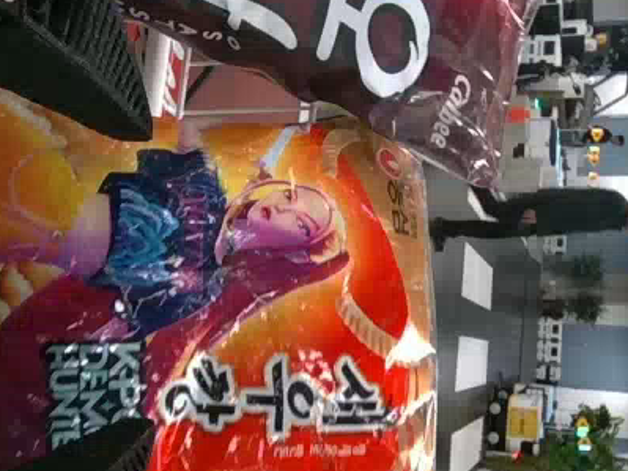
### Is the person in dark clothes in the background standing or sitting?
Standing

### For this image, determine the depth of point (365,136).
Approximately 11.1 inches

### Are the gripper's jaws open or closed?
Open

### Along the viewing direction, how far away is the Saewookkang bag at pixel (307,328)?
Approximately 9.8 inches

### Compute the depth of point (408,248) in camera coordinates.
Approximately 10.8 inches

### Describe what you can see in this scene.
The view is turned sideways, with a shiny orange and red snack bag showing an animated character and Korean lettering up close, next to a dark maroon bag marked Calbee. Behind them is a large indoor space with a dark floor with white patches, a person in dark clothes, plants and assorted equipment.

